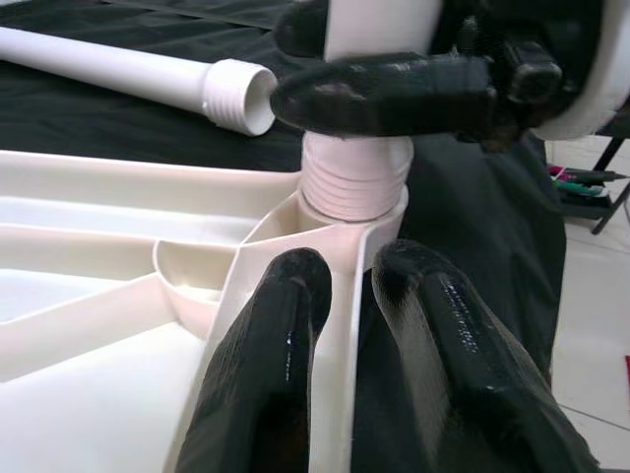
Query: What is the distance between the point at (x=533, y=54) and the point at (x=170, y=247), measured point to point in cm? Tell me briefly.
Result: About 14.1 centimeters.
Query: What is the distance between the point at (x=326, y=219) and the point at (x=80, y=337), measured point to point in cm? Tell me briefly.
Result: About 10.6 centimeters.
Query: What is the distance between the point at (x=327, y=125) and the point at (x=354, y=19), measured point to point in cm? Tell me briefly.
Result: About 3.5 centimeters.
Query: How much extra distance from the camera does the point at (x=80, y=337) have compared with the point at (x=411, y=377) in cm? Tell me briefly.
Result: Estimated 7.6 centimeters.
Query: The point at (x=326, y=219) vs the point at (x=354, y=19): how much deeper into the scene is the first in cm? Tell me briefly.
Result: About 5.2 centimeters further away.
